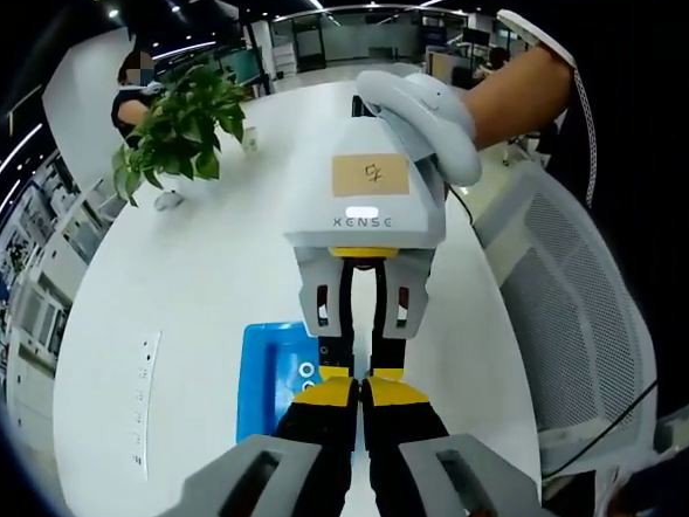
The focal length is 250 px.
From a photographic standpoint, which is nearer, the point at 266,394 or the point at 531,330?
the point at 266,394

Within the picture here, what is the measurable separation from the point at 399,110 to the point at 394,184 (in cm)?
2.9

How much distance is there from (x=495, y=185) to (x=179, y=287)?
2.038 meters

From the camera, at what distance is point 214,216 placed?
51.4 cm

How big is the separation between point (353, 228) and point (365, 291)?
275mm

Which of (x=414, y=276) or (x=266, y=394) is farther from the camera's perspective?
(x=266, y=394)

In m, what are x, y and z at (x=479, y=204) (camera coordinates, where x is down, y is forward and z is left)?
(-0.386, 1.503, -0.927)

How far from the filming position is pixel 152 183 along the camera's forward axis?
0.455 metres

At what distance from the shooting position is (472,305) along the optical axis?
0.306 meters

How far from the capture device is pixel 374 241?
0.266 ft

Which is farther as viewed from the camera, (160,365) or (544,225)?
(160,365)

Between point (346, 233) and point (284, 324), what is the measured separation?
0.222 metres

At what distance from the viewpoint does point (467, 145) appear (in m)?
0.071

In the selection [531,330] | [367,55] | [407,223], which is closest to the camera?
[407,223]

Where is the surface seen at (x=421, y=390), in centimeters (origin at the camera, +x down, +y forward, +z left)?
(15.4, 25.0, -8.9)

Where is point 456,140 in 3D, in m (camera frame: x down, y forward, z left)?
(-0.040, 0.071, -0.037)

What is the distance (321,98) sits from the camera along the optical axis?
103.9 centimetres

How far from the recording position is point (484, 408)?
21.8 cm

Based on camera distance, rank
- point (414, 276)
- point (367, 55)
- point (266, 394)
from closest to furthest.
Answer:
point (414, 276)
point (266, 394)
point (367, 55)

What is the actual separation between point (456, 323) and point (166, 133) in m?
0.647

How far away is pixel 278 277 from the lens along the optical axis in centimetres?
38.1

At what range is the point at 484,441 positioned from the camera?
192 millimetres

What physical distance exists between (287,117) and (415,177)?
1037mm
